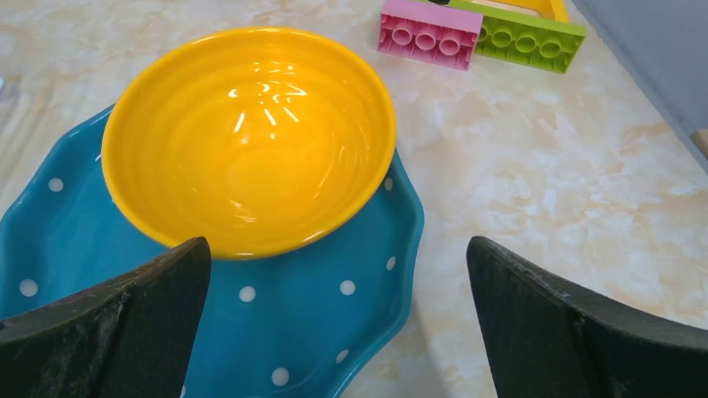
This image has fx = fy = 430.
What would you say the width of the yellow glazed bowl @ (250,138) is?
Just about 123 mm.
